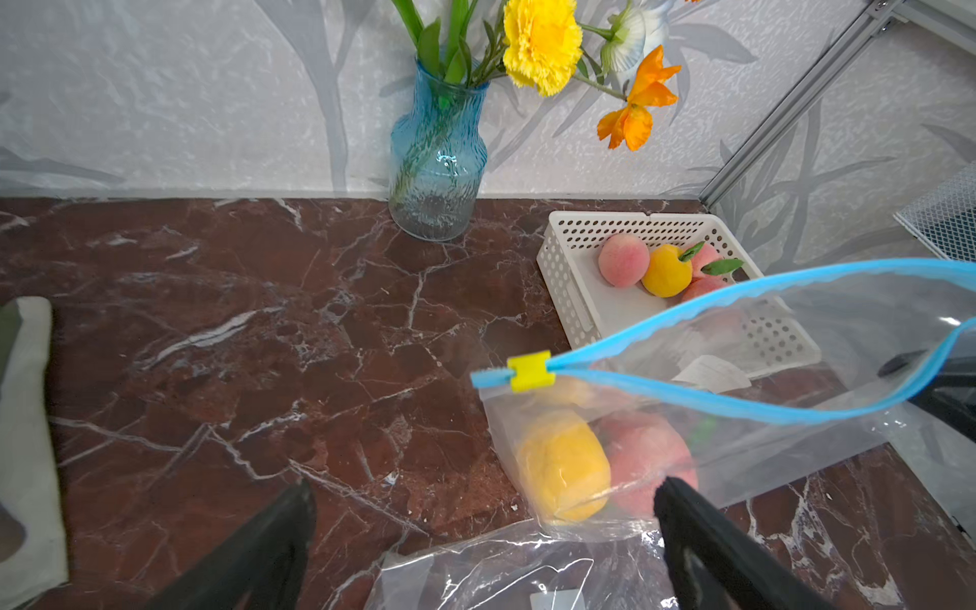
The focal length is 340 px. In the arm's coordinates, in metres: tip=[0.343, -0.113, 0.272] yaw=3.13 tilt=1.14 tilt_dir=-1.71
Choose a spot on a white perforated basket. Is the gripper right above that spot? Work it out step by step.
White perforated basket: at (565, 279)
Going straight down, the gripper lands at: (404, 553)
Error right in the image ≈ 0.165 m
Error up in the image ≈ 0.281 m
Image right, in the arm's axes = (cos(yaw), sin(yaw)) = (cos(3.13), sin(3.13)) = (-1.000, 0.012)
Image up, in the arm's axes = (-sin(yaw), cos(yaw)) = (-0.012, -1.000)
Move = error right × image right + error up × image up = 0.165 × (-1.000, 0.012) + 0.281 × (-0.012, -1.000) = (-0.168, -0.279) m
Target = tip + move = (0.343, -0.113) + (-0.168, -0.279) = (0.175, -0.392) m
Length of the move = √((-0.168)² + (-0.279)²) = 0.326 m
Lined up (within 0.02 m)? 0.326 ≥ 0.02, so no
